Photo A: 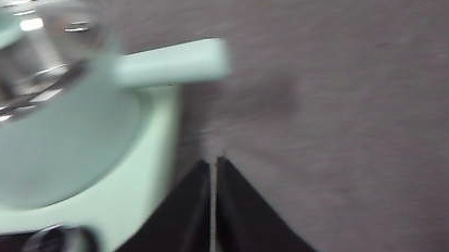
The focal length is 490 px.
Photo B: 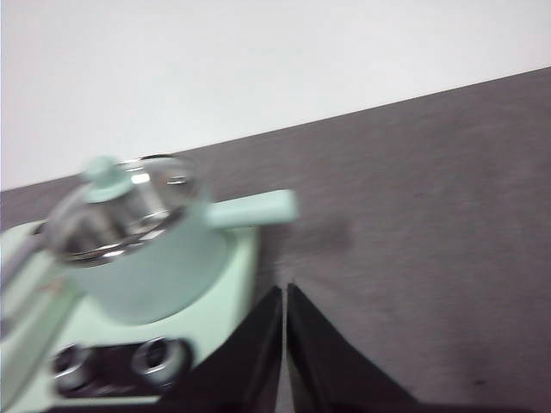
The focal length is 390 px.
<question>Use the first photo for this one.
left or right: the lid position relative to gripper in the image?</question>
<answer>left</answer>
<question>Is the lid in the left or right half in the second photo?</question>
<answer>left</answer>
